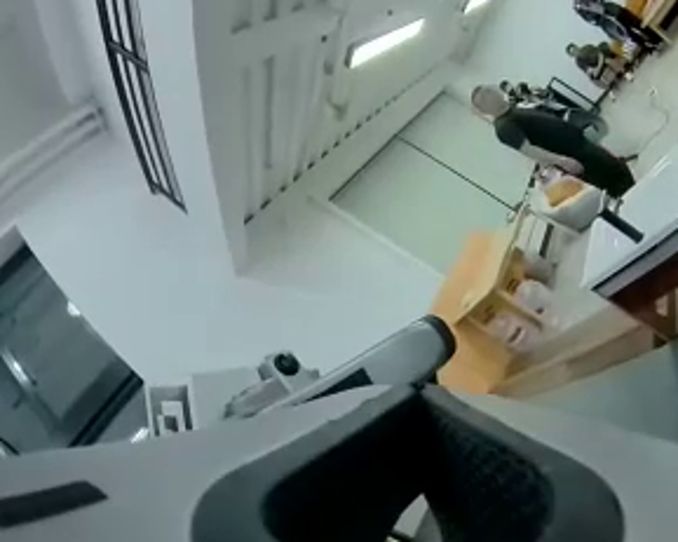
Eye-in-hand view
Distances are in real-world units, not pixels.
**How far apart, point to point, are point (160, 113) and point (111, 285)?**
1.83 m

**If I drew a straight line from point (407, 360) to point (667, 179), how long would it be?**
1.25 m

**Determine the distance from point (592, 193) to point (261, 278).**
3.27 m

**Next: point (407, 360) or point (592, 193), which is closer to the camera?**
point (407, 360)

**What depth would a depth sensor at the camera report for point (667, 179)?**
0.80 m

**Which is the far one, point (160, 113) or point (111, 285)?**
point (111, 285)

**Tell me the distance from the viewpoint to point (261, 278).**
3.37 m

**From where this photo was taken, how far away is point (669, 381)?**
0.91 m

